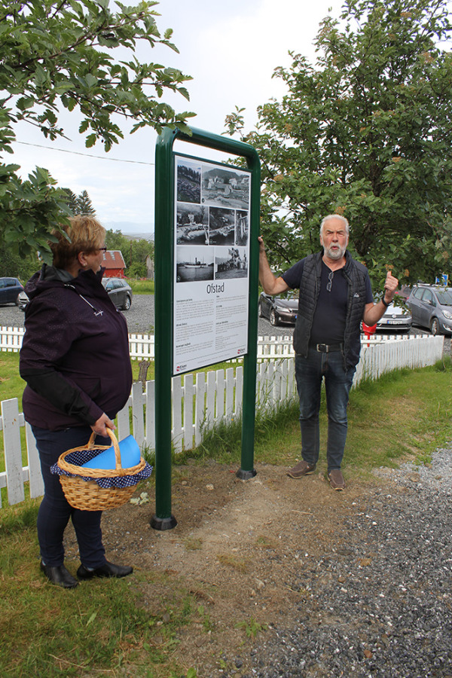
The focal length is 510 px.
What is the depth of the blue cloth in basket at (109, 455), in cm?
240.4
